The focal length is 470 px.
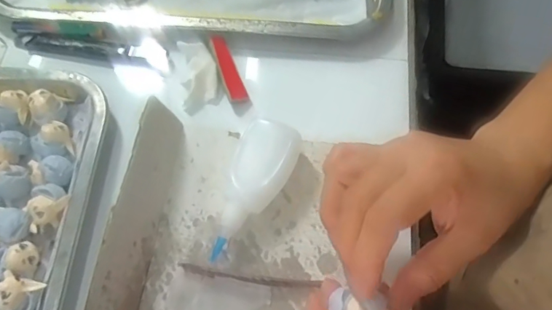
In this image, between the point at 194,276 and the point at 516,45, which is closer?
the point at 194,276

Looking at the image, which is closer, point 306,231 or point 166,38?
point 306,231

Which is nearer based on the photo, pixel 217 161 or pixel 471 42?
pixel 217 161

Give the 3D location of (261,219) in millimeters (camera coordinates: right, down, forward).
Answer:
(-10, 46, 333)

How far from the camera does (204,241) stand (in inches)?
12.87

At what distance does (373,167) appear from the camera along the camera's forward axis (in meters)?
0.25

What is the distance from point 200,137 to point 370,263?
0.589ft

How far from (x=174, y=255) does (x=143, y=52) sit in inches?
6.81

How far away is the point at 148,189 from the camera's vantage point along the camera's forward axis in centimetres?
32.0

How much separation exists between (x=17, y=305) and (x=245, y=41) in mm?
252

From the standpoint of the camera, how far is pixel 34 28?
401mm

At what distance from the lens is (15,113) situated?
351mm

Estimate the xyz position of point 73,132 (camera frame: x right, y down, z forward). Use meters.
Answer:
(-0.157, -0.018, 0.363)

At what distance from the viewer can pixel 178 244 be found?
325 millimetres

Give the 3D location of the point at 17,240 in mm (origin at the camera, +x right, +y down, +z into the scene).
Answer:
(-173, 57, 313)

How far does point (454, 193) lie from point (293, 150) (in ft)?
0.41

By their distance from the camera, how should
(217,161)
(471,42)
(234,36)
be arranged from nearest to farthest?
(217,161) → (234,36) → (471,42)

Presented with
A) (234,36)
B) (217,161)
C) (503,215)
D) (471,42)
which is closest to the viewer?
(503,215)

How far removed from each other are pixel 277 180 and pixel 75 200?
14.0 cm

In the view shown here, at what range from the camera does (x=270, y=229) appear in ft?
1.08

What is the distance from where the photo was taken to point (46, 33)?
39.9cm

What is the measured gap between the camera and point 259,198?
1.032ft

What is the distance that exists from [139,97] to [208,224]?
0.405ft
